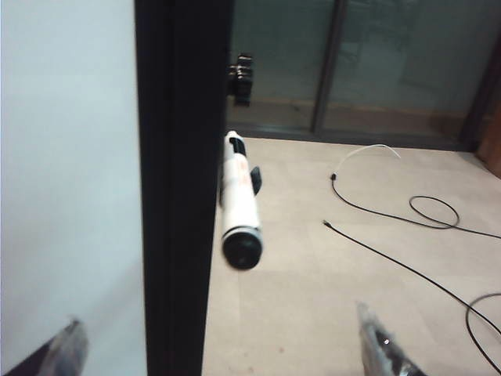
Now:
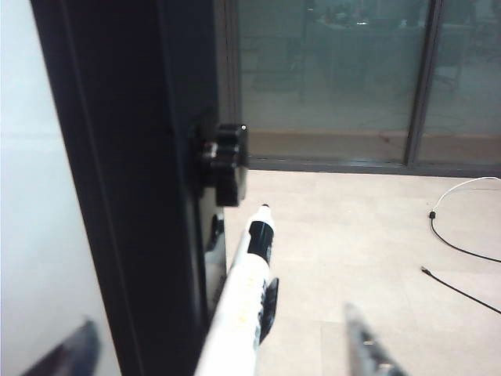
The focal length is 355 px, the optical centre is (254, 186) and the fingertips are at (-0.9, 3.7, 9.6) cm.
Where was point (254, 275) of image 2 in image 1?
[243, 163]
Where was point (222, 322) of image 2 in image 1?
[235, 181]
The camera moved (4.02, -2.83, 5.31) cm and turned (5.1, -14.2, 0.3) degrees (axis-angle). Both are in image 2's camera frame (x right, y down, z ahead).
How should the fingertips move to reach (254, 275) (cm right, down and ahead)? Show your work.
Same point in image 1: (243, 163)
Lens distortion: small
Corrected for the turn = (243, 163) rotated by (-5.1, 14.2, -0.3) degrees = (332, 194)
Parallax in y = 194 − 275 = -81 px
Pixels from centre = 194 − 186 = 8 px
Depth = (focal length × move down − pixels from centre × move ahead) ÷ parallax = (355 × (-2.83) − 8 × 5.31) ÷ (-81) = (-1004.65 − 42.48) ÷ (-81) = -1047.13 ÷ (-81) = 12.9 cm
Right of the camera = (x − centre x) × depth ÷ focal length = (254 − 254) × 12.9 ÷ 355 = 0.0 cm
Down from the camera = (y − centre y) × depth ÷ focal length = (275 − 186) × 12.9 ÷ 355 = 3.2 cm
From the fingertips = (right, down, depth) − fingertips = (0.0, 3.2, 12.9) − (-0.9, 3.7, 9.6) = (0.9, -0.5, 3.3) cm
Between the fingers? no
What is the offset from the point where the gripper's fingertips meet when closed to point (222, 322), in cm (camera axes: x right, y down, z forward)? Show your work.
Same point in image 1: (235, 181)
Lens distortion: small
Corrected for the turn = (235, 181) rotated by (-5.1, 14.2, -0.3) degrees = (324, 213)
Parallax in y = 213 − 322 = -109 px
Pixels from centre = 213 − 186 = 27 px
Depth = (focal length × move down − pixels from centre × move ahead) ÷ parallax = (355 × (-2.83) − 27 × 5.31) ÷ (-109) = (-1004.65 − 143.37) ÷ (-109) = -1148.02 ÷ (-109) = 10.5 cm
Right of the camera = (x − centre x) × depth ÷ focal length = (222 − 254) × 10.5 ÷ 355 = -0.9 cm
Down from the camera = (y − centre y) × depth ÷ focal length = (322 − 186) × 10.5 ÷ 355 = 4.0 cm
From the fingertips = (right, down, depth) − fingertips = (-0.9, 4.0, 10.5) − (-0.9, 3.7, 9.6) = (0.0, 0.3, 0.9) cm
Between the fingers? maybe
